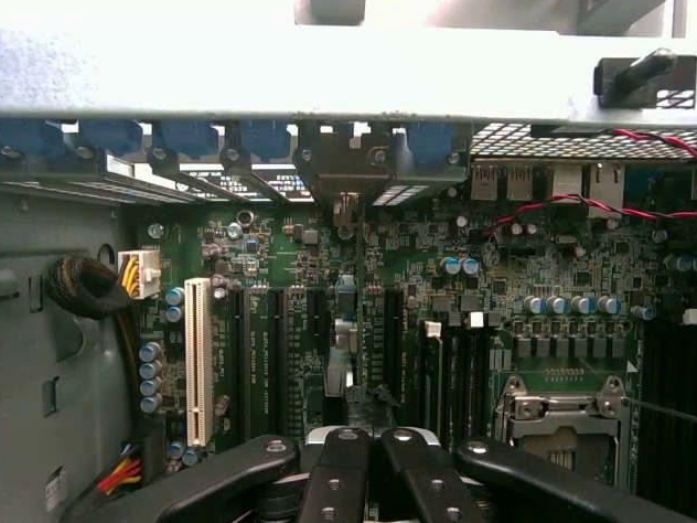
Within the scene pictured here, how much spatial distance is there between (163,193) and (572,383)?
0.751 feet

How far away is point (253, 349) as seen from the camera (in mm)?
231

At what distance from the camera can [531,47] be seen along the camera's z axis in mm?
80

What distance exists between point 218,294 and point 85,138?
0.115 metres

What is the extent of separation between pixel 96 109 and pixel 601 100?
0.309 ft

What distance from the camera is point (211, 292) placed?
22.6 cm

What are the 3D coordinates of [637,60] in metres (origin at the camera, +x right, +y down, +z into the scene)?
(0.054, -0.037, 0.080)

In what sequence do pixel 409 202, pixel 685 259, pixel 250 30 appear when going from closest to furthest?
pixel 250 30
pixel 409 202
pixel 685 259

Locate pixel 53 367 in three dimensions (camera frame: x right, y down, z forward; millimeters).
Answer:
(-119, 43, 173)

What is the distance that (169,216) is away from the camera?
0.227m

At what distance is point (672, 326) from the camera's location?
9.23 inches

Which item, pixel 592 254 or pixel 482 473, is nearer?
pixel 482 473

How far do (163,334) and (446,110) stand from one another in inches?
7.90

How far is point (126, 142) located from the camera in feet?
0.368

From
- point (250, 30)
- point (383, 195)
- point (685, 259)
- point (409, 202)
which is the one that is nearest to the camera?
point (250, 30)

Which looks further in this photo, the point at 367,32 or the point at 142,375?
the point at 142,375

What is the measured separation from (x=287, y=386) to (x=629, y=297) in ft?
0.632

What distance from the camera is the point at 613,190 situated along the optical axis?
0.668ft

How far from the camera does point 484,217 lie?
228 mm

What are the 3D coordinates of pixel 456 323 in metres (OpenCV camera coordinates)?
(0.054, 0.031, 0.218)

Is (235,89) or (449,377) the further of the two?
(449,377)

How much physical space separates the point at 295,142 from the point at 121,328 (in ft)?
0.519

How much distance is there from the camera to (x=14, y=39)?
0.077 metres
